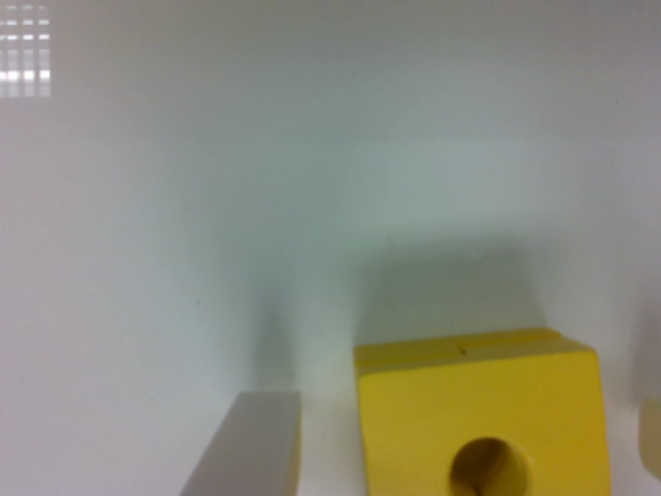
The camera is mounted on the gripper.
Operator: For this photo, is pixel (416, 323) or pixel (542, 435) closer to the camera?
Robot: Pixel (542, 435).
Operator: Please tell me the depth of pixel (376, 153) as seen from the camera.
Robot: 15.9 cm.
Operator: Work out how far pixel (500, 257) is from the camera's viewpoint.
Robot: 16.0 cm.
